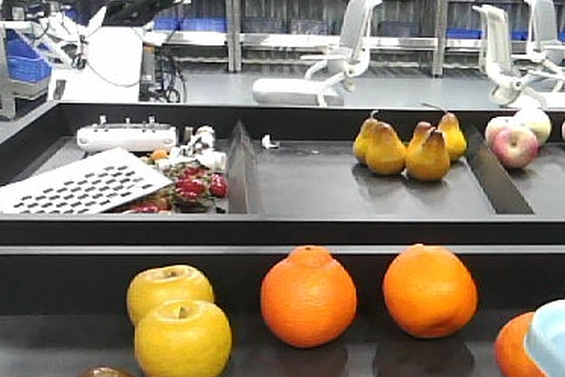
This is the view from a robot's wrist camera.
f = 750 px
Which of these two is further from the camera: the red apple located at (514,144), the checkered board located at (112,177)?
the red apple

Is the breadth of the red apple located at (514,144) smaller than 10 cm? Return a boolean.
true

